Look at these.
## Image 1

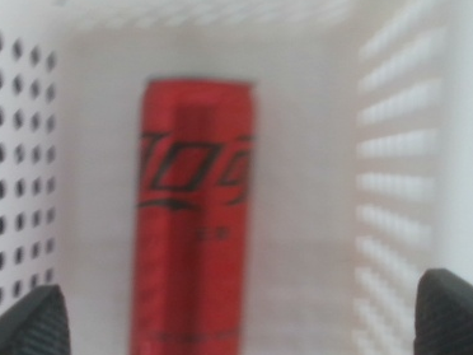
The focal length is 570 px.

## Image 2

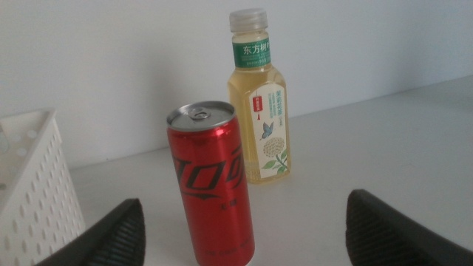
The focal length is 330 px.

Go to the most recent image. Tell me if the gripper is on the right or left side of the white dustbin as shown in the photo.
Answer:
right
